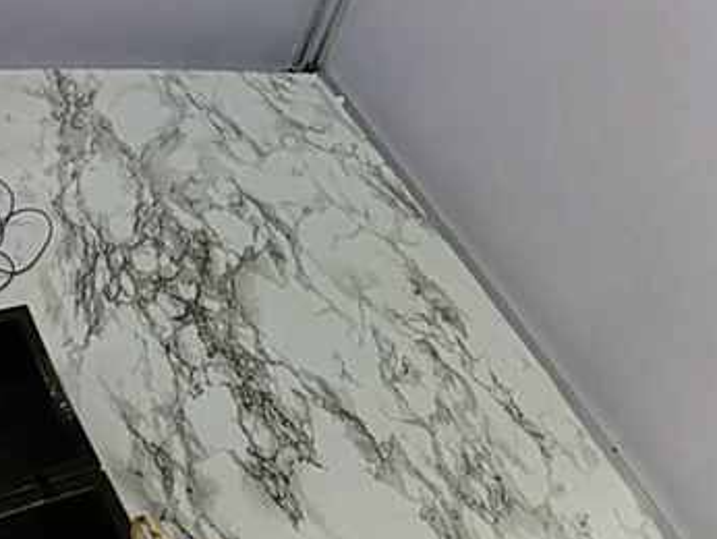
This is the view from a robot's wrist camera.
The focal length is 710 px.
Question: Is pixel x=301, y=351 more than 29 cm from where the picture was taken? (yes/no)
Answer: Yes

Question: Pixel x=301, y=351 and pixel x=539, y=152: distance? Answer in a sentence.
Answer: My estimate is 31.9 cm.

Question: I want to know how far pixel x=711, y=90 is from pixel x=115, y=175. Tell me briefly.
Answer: Somewhere around 54.4 cm.

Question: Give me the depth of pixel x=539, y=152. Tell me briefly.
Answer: 70.3 cm.

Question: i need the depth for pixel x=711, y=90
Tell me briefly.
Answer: Maybe 54.8 cm.

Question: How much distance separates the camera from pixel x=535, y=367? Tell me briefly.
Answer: Roughly 68.8 cm.

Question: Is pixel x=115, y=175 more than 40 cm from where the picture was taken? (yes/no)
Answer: Yes

